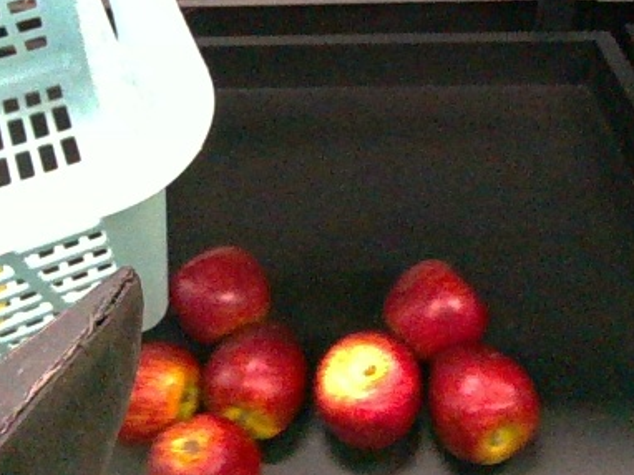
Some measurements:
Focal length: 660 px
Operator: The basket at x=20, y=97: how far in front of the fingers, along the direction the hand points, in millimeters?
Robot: Looks like 302 millimeters.
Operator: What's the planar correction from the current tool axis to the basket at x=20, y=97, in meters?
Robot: Move 0.224 meters to the left and 0.112 meters down.
